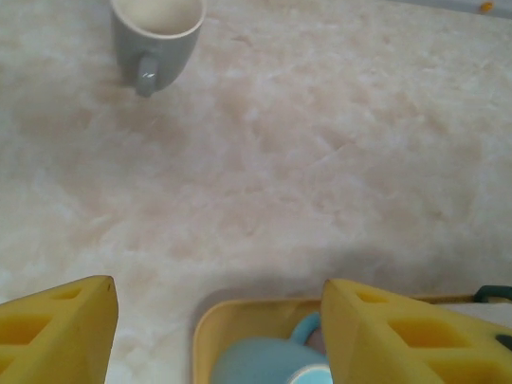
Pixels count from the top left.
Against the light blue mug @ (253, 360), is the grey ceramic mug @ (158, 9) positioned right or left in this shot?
left
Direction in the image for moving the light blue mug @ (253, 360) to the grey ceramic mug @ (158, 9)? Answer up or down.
up
